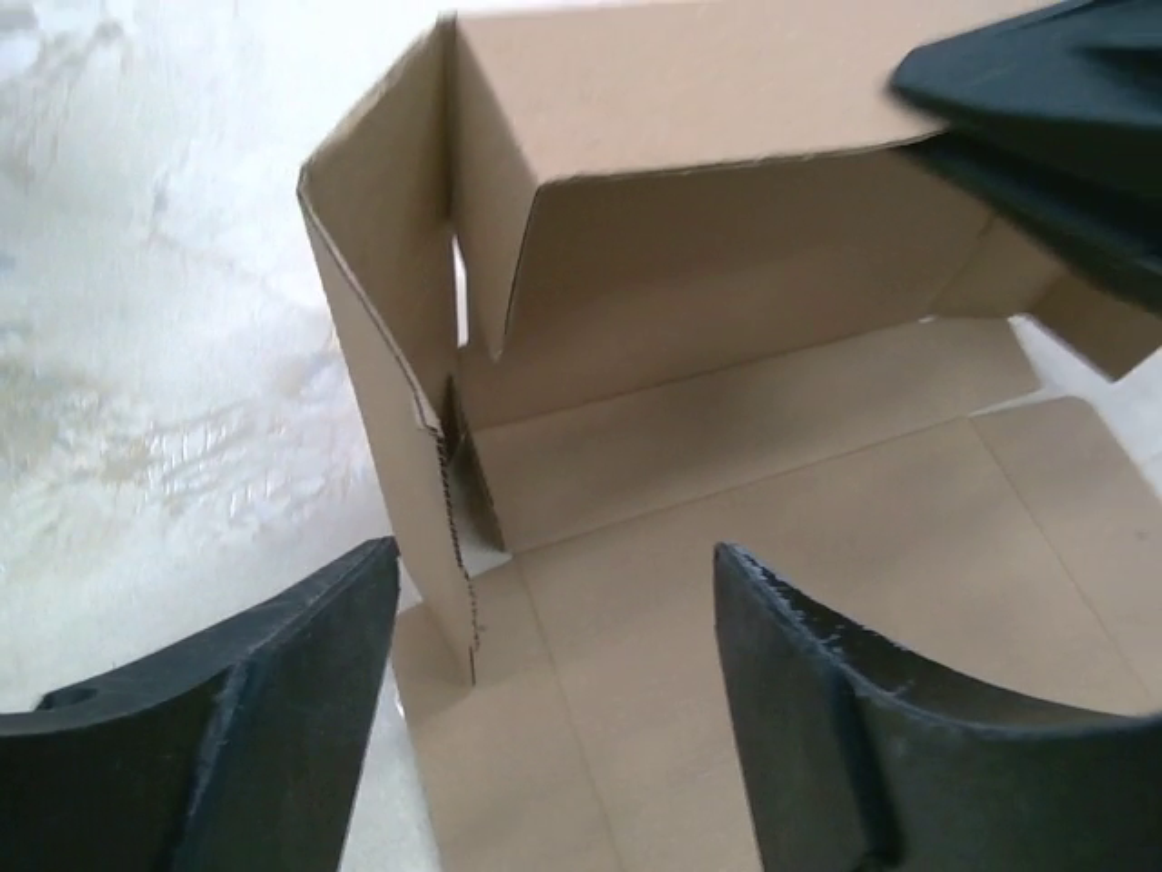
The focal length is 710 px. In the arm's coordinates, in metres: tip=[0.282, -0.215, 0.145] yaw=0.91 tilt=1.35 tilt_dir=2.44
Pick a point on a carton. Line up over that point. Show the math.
Carton: pixel (739, 335)
Spot straight below the gripper: (511, 678)
Offset right in the picture ~ 0.097 m
Offset up in the picture ~ 0.151 m
Picture right, in the arm's axes = (cos(yaw), sin(yaw)) = (cos(0.91), sin(0.91)) = (0.614, 0.790)
Picture up, in the arm's axes = (-sin(yaw), cos(yaw)) = (-0.790, 0.614)
Move = offset right * picture right + offset up * picture up = 0.097 * (0.614, 0.790) + 0.151 * (-0.790, 0.614) = (-0.060, 0.169) m
New position = tip + move = (0.282, -0.215) + (-0.060, 0.169) = (0.222, -0.046) m
Distance to move = sqrt((-0.060)**2 + 0.169**2) = 0.179 m
Already lined up (within 0.02 m)? 0.179 >= 0.02, so no
